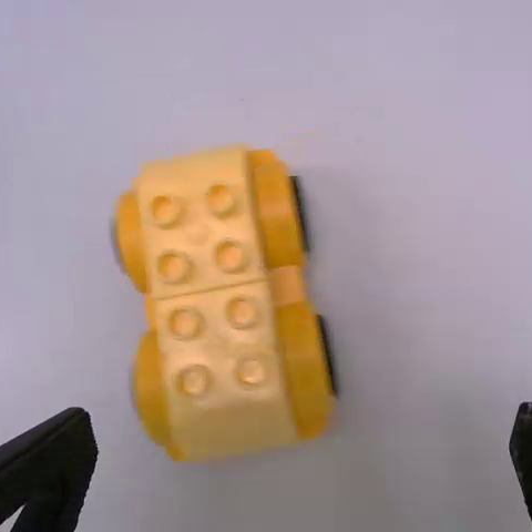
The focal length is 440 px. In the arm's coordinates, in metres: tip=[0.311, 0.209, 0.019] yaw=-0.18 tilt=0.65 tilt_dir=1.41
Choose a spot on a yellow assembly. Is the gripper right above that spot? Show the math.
Yellow assembly: at (232, 376)
Where the gripper would land: (303, 415)
Error right in the picture ≈ -0.018 m
Error up in the picture ≈ 0.011 m
Picture right, in the arm's axes = (cos(yaw), sin(yaw)) = (cos(-0.18), sin(-0.18)) = (0.984, -0.179)
Picture up, in the arm's axes = (-sin(yaw), cos(yaw)) = (0.179, 0.984)
Move = error right × picture right + error up × picture up = -0.018 × (0.984, -0.179) + 0.011 × (0.179, 0.984) = (-0.016, 0.014) m
Goal = tip + move = (0.311, 0.209) + (-0.016, 0.014) = (0.295, 0.223) m
Length of the move = √((-0.016)² + 0.014²) = 0.021 m
Lined up (within 0.02 m)? 0.021 ≥ 0.02, so no
